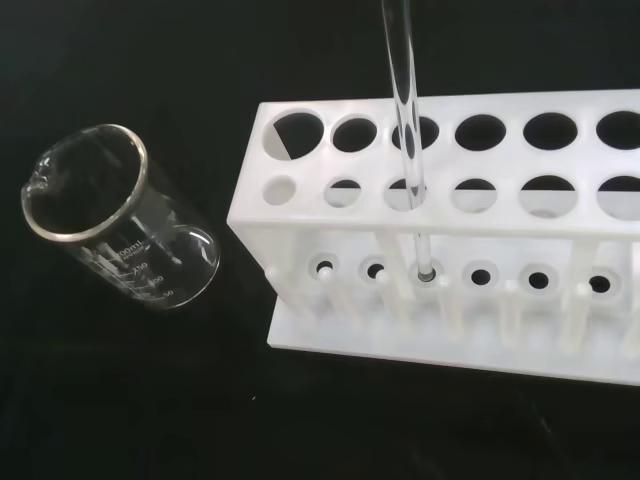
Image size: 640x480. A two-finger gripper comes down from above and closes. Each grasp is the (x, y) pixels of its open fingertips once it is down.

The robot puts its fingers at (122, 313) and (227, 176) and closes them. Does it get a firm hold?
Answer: No

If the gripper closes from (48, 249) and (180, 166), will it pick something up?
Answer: Yes

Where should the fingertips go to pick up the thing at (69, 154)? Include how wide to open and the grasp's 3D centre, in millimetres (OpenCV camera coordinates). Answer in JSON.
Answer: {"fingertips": [[47, 268], [175, 152]], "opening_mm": 90, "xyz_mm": [-112, -17, 327]}

